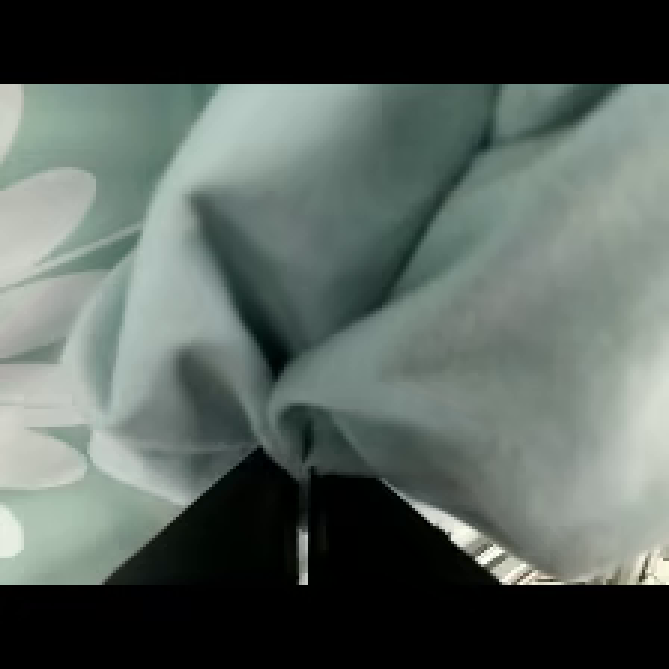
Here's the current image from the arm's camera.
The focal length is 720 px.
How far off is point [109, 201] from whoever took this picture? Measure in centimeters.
12.4 centimeters

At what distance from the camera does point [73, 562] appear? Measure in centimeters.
16.2 centimeters

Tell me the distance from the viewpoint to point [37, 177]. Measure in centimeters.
11.6 centimeters

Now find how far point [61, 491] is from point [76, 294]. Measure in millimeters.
46 millimeters

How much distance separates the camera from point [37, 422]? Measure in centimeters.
13.8 centimeters

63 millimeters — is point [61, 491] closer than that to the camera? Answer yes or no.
no

